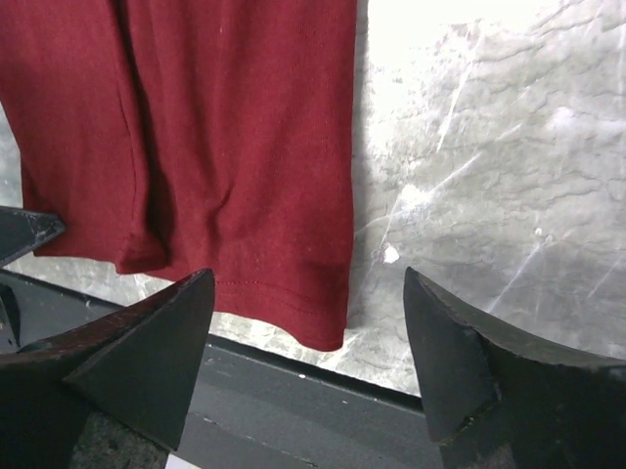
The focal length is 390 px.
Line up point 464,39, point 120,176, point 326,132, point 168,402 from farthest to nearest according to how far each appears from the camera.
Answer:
point 120,176 > point 326,132 > point 464,39 > point 168,402

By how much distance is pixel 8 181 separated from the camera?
0.285 metres

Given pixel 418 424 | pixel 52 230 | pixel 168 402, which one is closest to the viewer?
pixel 168 402

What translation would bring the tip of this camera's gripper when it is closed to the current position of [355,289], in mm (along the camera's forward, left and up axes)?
(32, -22, -9)

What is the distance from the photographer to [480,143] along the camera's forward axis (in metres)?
0.138

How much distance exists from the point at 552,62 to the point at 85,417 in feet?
0.511

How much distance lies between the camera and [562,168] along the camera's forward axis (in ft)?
0.425

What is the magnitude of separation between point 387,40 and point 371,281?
3.93 inches

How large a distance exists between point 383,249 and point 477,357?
3.65 inches

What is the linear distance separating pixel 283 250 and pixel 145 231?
8.0 cm

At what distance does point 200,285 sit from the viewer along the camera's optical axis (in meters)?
0.132

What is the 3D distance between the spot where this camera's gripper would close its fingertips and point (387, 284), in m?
0.043

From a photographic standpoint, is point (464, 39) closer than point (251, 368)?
Yes

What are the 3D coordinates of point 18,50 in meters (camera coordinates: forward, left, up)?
(0.222, 0.176, 0.106)

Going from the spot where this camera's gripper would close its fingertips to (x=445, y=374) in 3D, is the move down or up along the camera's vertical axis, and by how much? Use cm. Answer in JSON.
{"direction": "down", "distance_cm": 1.8}

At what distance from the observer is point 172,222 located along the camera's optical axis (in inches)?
8.38

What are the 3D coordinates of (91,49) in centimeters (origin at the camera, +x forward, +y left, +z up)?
(19.8, 12.0, 9.6)

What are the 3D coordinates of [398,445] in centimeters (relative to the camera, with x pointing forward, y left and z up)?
(19.9, -4.0, -11.1)

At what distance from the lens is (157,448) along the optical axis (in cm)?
9.9

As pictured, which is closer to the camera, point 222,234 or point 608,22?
point 608,22

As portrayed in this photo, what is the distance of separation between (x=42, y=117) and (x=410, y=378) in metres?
0.257

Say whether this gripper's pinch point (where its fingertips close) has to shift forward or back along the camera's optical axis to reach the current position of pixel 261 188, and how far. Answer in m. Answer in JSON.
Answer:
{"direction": "forward", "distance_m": 0.032}

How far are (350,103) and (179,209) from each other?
105 millimetres

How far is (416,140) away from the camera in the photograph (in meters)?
0.148

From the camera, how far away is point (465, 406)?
8.4 centimetres

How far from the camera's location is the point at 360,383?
200 millimetres
